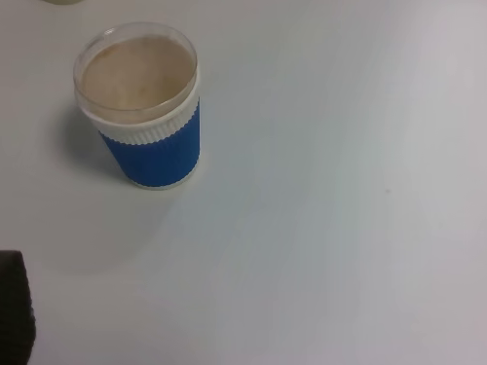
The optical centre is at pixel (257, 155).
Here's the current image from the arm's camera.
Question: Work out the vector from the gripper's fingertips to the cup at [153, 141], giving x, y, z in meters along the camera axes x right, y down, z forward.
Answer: (-0.066, -0.039, 0.225)

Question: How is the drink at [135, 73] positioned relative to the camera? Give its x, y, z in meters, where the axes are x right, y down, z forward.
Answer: (-0.076, -0.051, 0.367)

